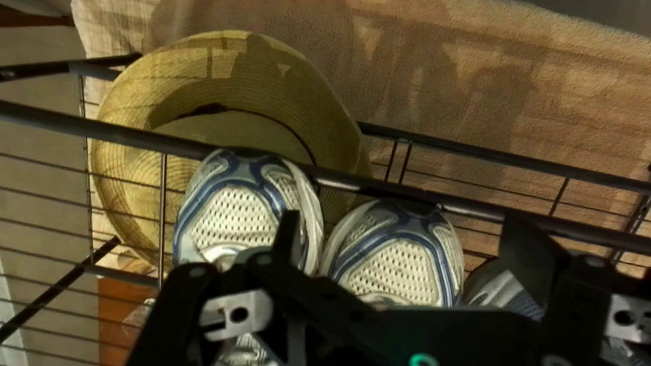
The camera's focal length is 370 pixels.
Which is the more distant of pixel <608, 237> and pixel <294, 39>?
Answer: pixel <294, 39>
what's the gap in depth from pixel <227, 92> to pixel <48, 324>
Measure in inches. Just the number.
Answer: 54.7
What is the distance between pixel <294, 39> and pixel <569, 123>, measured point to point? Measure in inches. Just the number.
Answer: 16.4
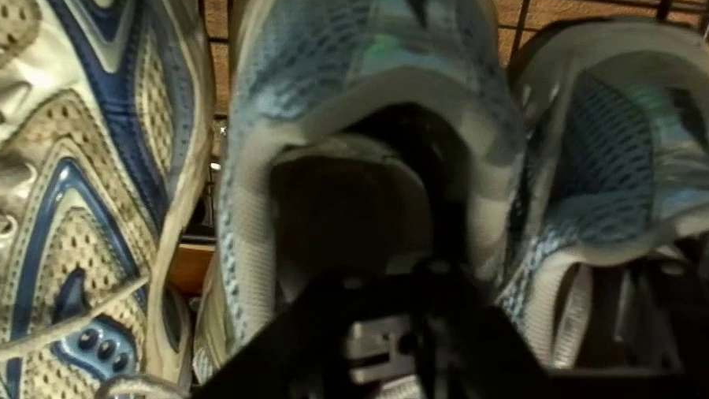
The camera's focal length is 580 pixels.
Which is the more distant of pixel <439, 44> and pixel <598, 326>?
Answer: pixel <598, 326>
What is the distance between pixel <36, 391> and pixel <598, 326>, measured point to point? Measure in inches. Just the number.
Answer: 6.4
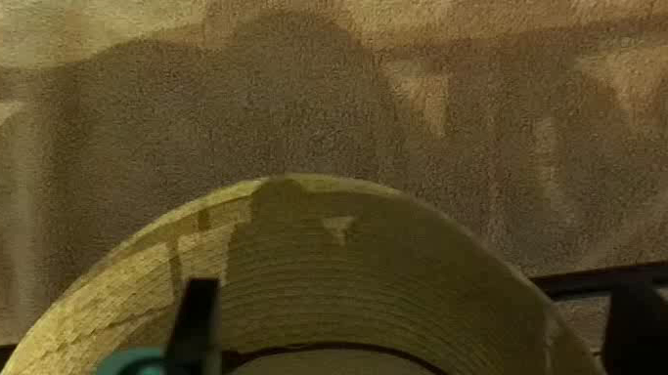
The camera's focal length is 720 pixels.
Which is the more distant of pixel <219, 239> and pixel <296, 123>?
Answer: pixel <296, 123>
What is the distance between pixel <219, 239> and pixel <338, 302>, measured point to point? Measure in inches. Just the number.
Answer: 2.5
